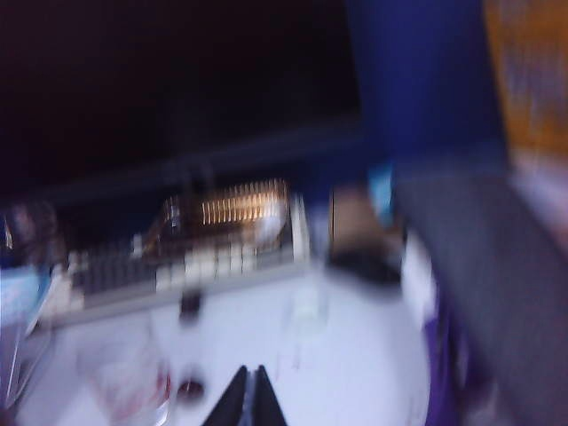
Input: What's the approach-axis offset to the cherry near (191, 388) from the fingertips (inches)? Roughly is fine. Say it as you would aloud.
Output: nine inches
Input: Tell me how to nudge the arm so it's aiming right at the cherry near (191, 388). (in inches) Roughly is fine. Say it as you would aloud.
Output: left by four inches, down by thirteen inches
